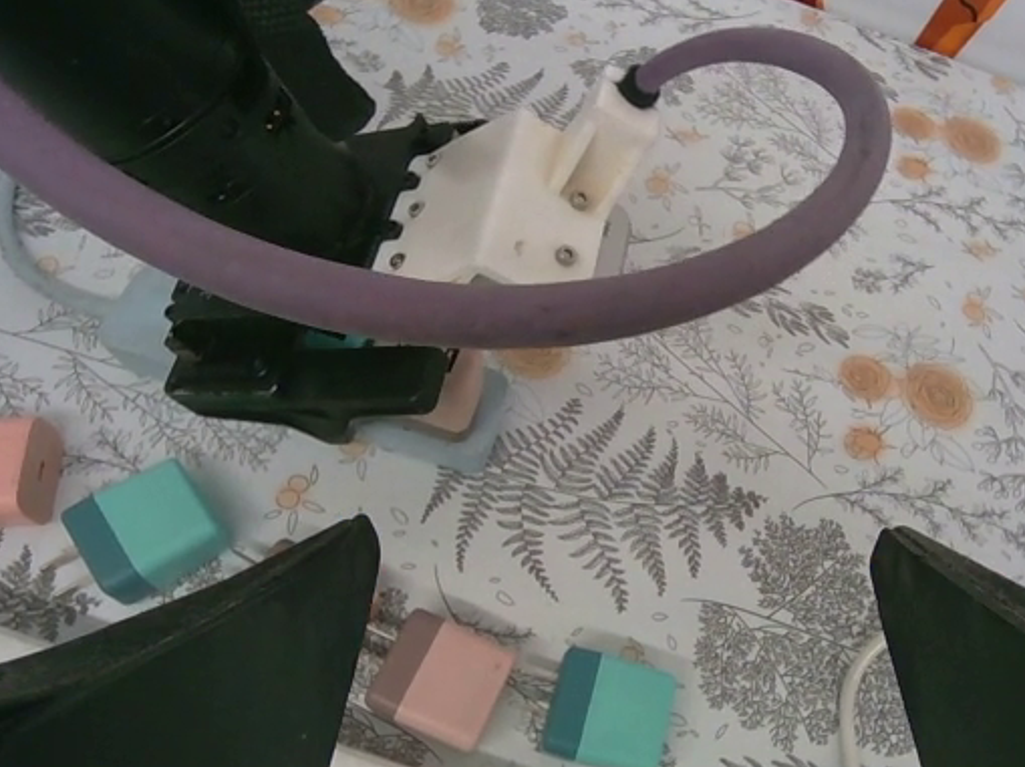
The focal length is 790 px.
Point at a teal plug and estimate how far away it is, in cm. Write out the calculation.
Location: (148, 532)
Opposite edges: (120, 483), (175, 582)
Size in pixels = √((175 − 120)² + (582 − 483)²) = 113 px
Real size ≈ 4.4 cm
Distance from the camera = focal length × real size ÷ size in pixels = 790 × 4.4 ÷ 113 = 30.8 cm
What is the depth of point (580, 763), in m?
0.318
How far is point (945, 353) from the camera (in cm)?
43.7
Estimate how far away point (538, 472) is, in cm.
36.9
